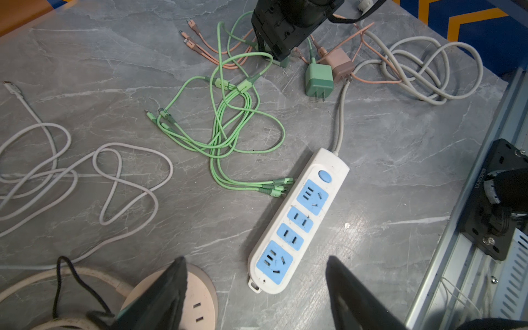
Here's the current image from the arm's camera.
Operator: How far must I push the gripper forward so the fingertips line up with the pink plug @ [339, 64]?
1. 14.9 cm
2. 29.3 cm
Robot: 2
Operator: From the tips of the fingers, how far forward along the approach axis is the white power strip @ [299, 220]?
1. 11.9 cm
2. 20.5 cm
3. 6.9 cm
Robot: 1
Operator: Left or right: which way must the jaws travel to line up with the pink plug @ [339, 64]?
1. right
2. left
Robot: 1
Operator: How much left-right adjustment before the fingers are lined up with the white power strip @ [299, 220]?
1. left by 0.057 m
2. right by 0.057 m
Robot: 2
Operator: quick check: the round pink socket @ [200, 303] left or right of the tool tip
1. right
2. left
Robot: 2
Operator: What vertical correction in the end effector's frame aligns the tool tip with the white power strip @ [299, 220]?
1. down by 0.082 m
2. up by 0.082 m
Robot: 1
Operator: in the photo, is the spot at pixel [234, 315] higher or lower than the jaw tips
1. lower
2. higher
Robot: 1
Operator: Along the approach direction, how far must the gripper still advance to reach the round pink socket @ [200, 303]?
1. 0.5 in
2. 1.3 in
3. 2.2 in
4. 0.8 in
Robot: 3
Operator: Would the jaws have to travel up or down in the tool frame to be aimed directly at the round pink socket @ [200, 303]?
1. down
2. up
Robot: 1
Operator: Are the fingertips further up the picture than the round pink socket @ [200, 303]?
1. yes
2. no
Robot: 1
